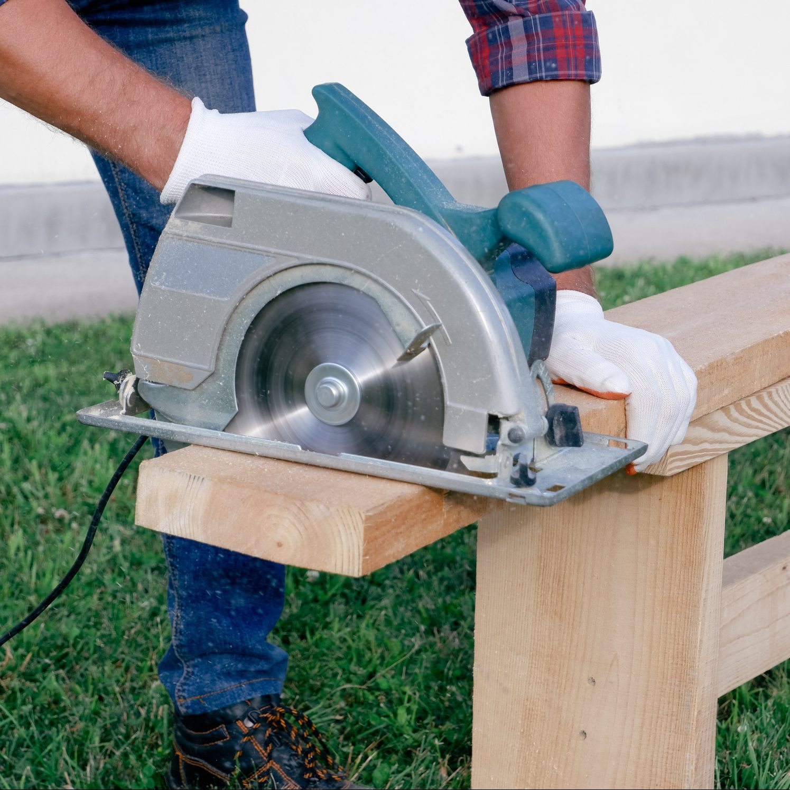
> Range to the saw base plate?
The estimated depth of the saw base plate from the camera is 807 millimetres.
> How much extra distance from the camera does the surface at 592,620 have compared with the surface at 311,284?
The surface at 592,620 is more remote from the camera than the surface at 311,284 by 223 millimetres.
> Along the viewing direction, how far away is the spinning circular saw blade?
The camera is separated from the spinning circular saw blade by 869 millimetres.
> Depth to the white work glove at 258,153, please.
The range from the camera to the white work glove at 258,153 is 936 millimetres.
> What is the distance between the camera and the surface at 763,631?
The surface at 763,631 sits 1156 millimetres from the camera.
